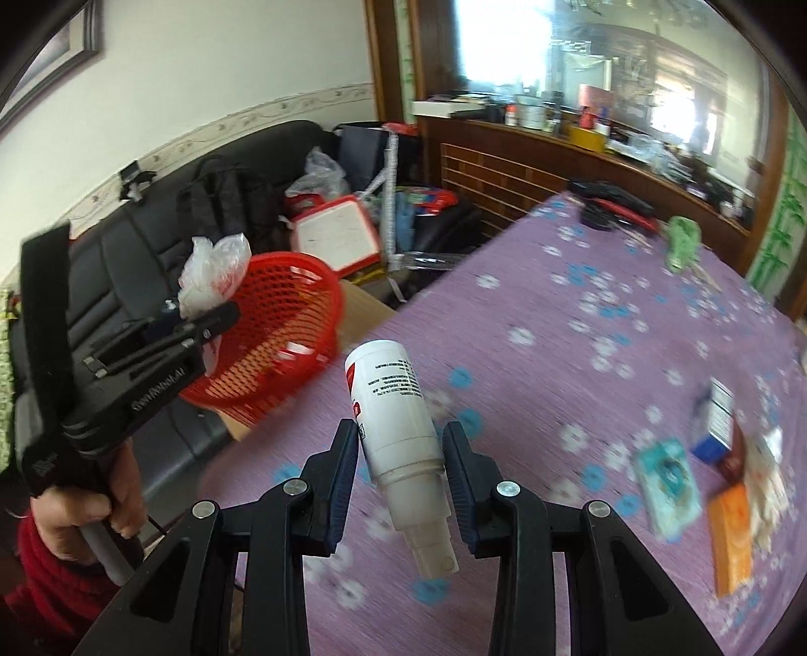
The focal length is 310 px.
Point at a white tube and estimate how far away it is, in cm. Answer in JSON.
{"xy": [396, 429], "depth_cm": 10.9}
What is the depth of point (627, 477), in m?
0.183
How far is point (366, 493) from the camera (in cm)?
20.3
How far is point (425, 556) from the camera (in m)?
0.096
